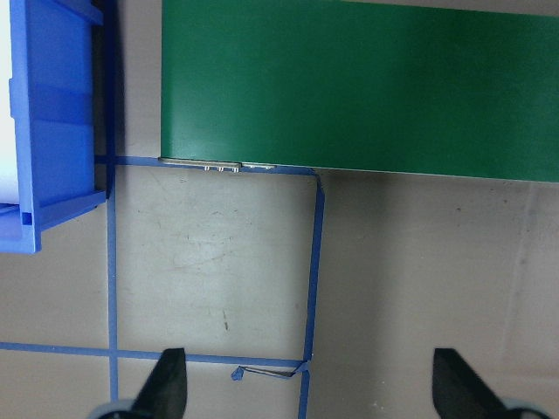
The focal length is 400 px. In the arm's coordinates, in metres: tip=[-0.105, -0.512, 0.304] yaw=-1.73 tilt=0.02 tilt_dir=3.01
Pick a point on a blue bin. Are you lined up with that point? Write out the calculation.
Blue bin: at (51, 83)
Spot straight below the gripper: (294, 224)
Gap right in the picture ≈ -0.215 m
Gap up in the picture ≈ 0.148 m
Picture right, in the arm's axes = (cos(yaw), sin(yaw)) = (cos(-1.73), sin(-1.73)) = (-0.159, -0.987)
Picture up, in the arm's axes = (-sin(yaw), cos(yaw)) = (0.987, -0.159)
Move = gap right × picture right + gap up × picture up = -0.215 × (-0.159, -0.987) + 0.148 × (0.987, -0.159) = (0.180, 0.189) m
Target = tip + move = (-0.105, -0.512) + (0.180, 0.189) = (0.075, -0.323) m
Length of the move = √(0.180² + 0.189²) = 0.261 m
Lined up (within 0.02 m)? 0.261 ≥ 0.02, so no
